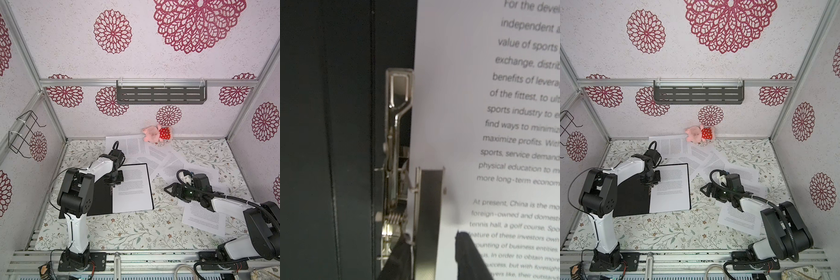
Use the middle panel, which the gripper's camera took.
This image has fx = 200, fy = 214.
How far is it from the point at (x=281, y=39) over to the metal spine clip at (x=394, y=137)? Give it in mm.
61 mm.

Estimate depth: the point at (x=313, y=132). Give it in mm.
100 mm.

distance the point at (x=472, y=50) and the point at (x=511, y=125)
Give it in mm.
37 mm.

I'd like the distance from the camera to the metal spine clip at (x=394, y=137). Give it in mm.
93 mm.

Estimate how far from the lens the point at (x=410, y=138) is. Give it in mm.
92 mm.

